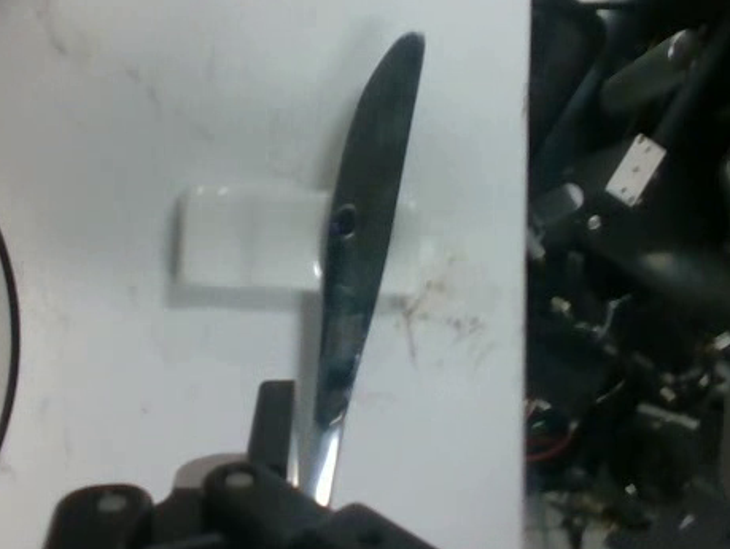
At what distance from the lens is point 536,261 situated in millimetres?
622

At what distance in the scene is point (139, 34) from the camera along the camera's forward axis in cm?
28.8

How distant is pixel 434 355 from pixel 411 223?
0.042m

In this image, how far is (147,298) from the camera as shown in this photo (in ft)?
0.931

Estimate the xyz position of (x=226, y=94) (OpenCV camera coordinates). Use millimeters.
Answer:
(-42, -55, 291)

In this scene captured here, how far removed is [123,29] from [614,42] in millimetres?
496

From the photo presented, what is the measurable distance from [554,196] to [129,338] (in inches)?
14.65

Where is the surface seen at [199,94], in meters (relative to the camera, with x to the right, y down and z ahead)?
(-0.050, -0.055, 0.290)

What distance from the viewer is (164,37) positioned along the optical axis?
11.39 inches

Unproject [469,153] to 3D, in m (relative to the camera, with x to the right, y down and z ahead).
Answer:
(0.033, -0.038, 0.301)

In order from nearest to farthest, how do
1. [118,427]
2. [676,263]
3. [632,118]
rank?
[118,427]
[676,263]
[632,118]

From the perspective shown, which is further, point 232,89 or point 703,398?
point 703,398

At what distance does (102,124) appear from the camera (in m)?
0.285

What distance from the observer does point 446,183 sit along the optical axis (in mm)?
299

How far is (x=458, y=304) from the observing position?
297mm

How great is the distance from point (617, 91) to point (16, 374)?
520mm

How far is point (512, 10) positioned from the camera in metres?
0.306

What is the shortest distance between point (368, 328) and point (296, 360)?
24mm

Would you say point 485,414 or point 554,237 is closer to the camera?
point 485,414

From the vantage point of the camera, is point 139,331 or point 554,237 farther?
point 554,237

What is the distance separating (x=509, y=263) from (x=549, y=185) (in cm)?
34.9

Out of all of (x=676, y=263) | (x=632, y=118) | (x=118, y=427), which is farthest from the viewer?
(x=632, y=118)

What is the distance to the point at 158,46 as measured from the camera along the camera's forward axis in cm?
28.9
